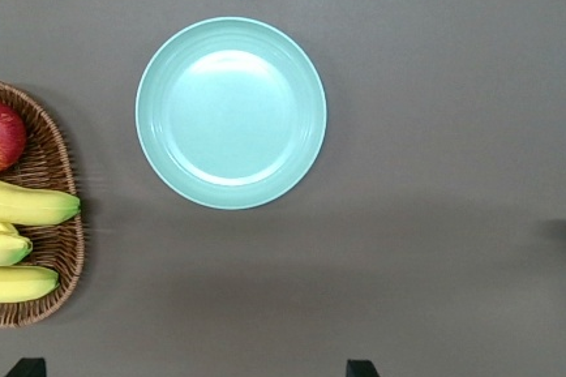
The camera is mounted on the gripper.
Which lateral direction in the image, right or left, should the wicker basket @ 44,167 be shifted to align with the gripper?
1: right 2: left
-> 1: right
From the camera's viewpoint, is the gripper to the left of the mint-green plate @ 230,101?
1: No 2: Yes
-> 2: Yes
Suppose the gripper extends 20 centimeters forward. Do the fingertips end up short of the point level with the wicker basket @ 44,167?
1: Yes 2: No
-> 1: Yes
